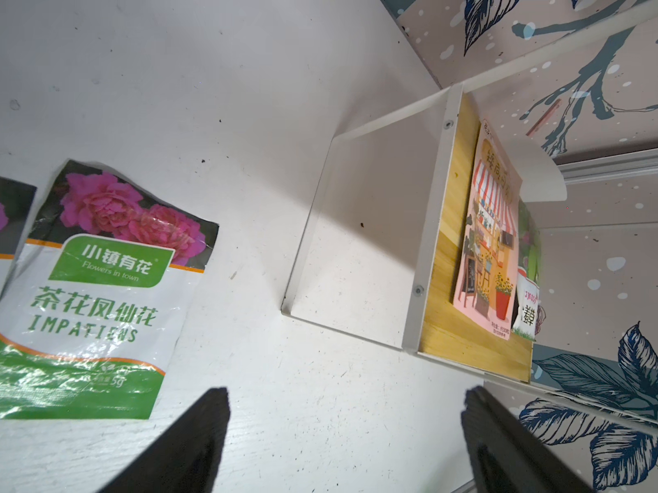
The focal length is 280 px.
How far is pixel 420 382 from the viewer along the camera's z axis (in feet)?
1.54

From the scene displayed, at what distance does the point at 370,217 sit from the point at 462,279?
0.20m

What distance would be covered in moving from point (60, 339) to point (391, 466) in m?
0.43

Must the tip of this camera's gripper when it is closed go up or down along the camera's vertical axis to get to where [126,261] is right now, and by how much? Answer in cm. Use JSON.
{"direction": "up", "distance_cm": 3.9}

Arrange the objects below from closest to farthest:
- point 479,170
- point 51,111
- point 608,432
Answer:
point 51,111
point 479,170
point 608,432

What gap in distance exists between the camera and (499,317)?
0.830ft

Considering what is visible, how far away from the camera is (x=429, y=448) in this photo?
1.600 feet

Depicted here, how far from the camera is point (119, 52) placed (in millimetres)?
208

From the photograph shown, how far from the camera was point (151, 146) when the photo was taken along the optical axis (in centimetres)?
22.2

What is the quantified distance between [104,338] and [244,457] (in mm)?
160

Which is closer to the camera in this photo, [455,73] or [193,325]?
[193,325]

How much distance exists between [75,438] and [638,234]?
0.95 meters

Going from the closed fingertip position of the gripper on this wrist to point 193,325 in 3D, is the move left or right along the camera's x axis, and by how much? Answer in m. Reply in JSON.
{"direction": "left", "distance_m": 0.118}

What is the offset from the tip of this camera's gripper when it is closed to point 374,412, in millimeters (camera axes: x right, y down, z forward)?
(58, 169, 293)

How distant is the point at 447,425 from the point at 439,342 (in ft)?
1.52

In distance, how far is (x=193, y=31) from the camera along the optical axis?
24.0cm

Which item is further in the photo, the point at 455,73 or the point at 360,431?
the point at 455,73

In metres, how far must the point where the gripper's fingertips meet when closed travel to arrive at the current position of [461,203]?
0.17

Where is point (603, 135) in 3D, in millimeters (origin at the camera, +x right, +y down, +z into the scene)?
(653, -247, 611)

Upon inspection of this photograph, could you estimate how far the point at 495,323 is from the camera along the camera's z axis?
0.25 m

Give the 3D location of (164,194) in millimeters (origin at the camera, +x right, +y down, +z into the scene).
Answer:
(-129, -39, 227)

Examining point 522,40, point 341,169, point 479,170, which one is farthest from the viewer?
point 522,40

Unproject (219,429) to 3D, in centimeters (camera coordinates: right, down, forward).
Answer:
(-3.5, 5.5, 9.2)

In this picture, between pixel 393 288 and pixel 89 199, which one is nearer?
pixel 89 199

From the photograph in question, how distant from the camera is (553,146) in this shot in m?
0.69

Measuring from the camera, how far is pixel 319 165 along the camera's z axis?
329mm

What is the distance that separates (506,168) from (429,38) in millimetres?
354
